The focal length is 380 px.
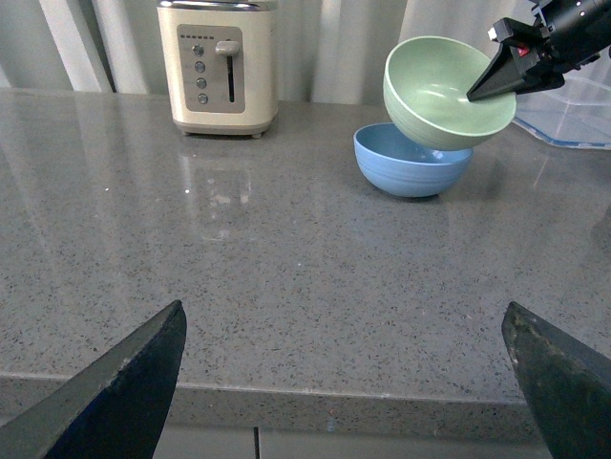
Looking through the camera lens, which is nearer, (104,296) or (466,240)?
(104,296)

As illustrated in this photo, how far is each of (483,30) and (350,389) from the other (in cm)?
75.6

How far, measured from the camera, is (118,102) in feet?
2.454

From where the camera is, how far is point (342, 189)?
0.447 metres

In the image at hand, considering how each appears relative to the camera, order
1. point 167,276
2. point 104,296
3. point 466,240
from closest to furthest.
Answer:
point 104,296 → point 167,276 → point 466,240

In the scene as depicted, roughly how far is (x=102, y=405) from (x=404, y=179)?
36.5 cm

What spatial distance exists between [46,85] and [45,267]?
70.4 cm

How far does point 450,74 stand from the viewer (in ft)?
1.461

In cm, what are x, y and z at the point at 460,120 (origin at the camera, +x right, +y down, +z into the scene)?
(17.7, -13.0, 43.3)

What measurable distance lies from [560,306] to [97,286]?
0.357 m

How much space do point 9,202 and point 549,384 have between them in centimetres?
49.1

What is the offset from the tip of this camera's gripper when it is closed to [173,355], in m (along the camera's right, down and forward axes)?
(-0.041, 0.007, -0.011)

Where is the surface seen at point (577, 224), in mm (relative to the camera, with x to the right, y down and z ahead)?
(289, -12, 402)

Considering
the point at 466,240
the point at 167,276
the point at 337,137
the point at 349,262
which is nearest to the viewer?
the point at 167,276

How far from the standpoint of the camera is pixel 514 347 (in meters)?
0.095

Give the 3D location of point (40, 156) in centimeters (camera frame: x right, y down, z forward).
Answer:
(-35.8, -10.6, 50.9)

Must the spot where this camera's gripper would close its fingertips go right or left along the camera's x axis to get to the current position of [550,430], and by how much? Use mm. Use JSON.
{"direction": "right", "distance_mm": 45}

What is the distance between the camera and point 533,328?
8.8 cm

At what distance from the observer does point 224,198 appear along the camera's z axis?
42.3 cm

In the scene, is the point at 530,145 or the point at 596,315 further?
the point at 530,145

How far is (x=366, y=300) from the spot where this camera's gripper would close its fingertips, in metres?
0.192

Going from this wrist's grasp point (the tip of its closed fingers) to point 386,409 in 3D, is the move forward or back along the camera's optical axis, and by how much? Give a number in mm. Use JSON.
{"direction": "forward", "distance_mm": 122}

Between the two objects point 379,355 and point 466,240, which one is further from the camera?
point 466,240

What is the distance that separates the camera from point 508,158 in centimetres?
57.1

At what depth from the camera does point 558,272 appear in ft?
1.081

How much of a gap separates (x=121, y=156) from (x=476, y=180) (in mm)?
473

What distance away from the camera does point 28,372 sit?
224 mm
